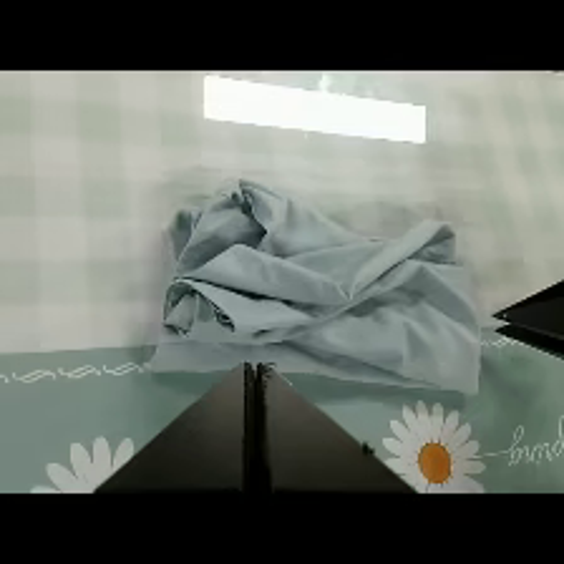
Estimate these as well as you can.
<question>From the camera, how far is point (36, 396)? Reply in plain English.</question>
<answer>Along the camera's viewing axis, point (36, 396) is 463 millimeters out.</answer>
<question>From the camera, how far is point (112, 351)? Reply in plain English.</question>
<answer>Along the camera's viewing axis, point (112, 351) is 496 millimeters out.</answer>
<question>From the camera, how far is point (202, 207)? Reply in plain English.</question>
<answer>Along the camera's viewing axis, point (202, 207) is 569 millimeters out.</answer>
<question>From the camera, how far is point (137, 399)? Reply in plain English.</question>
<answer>Along the camera's viewing axis, point (137, 399) is 492 millimeters out.</answer>
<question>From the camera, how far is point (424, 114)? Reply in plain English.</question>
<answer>Along the camera's viewing axis, point (424, 114) is 726 millimeters out.</answer>
